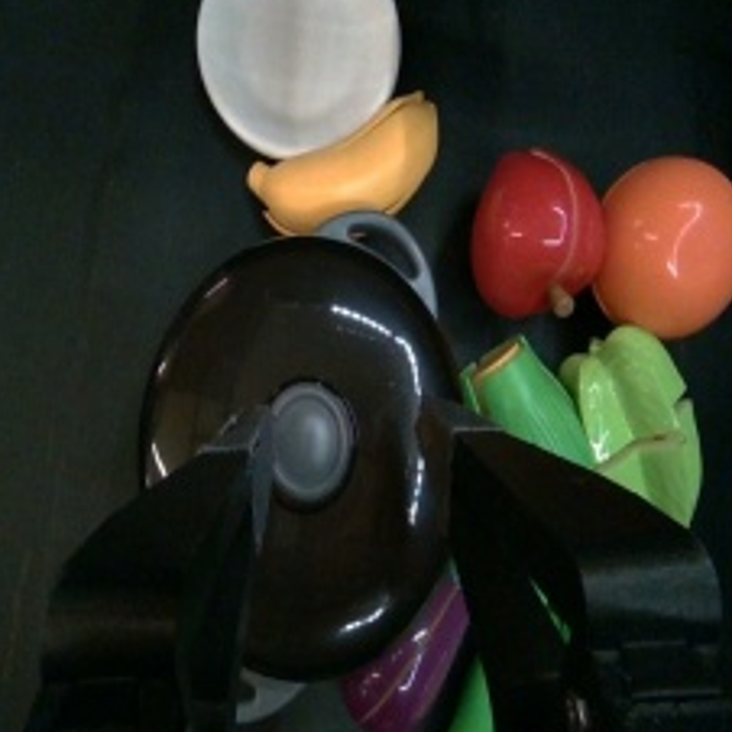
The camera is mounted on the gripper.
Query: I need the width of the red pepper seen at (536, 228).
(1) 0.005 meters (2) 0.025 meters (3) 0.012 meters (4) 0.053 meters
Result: (4) 0.053 meters
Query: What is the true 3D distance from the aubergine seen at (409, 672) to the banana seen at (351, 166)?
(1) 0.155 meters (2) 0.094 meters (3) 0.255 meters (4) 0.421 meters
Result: (1) 0.155 meters
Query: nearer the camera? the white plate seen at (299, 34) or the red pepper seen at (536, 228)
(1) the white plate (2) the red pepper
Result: (2) the red pepper
